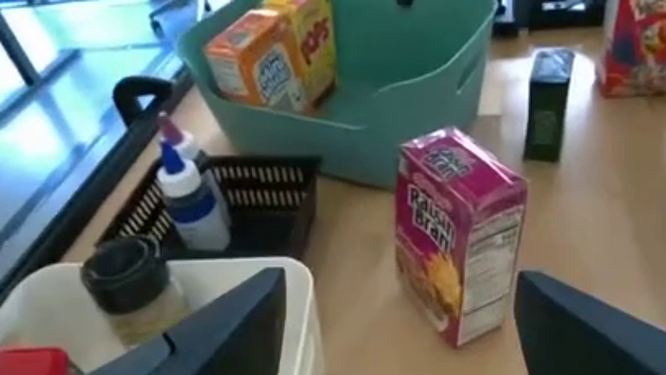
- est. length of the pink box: 13.3 centimetres
